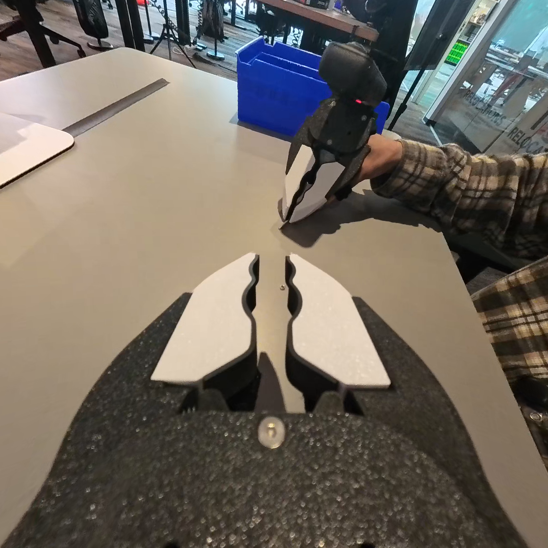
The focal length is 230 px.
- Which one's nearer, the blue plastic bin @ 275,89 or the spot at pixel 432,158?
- The spot at pixel 432,158.
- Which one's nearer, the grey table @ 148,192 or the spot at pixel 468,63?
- The grey table @ 148,192.
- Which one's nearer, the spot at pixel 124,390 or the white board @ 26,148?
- The spot at pixel 124,390.
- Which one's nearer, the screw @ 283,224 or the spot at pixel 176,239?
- The spot at pixel 176,239.
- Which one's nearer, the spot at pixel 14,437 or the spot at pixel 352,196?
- The spot at pixel 14,437.
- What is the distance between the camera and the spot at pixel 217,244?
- Around 0.27 m.
